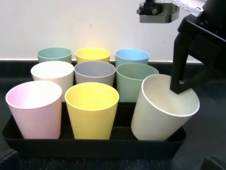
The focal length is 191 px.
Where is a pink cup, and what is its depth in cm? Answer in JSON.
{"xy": [34, 110], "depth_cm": 24.0}
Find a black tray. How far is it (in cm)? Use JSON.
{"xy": [93, 149], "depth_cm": 26.9}
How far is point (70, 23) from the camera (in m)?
0.430
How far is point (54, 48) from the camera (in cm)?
41.8
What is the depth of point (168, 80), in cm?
27.2
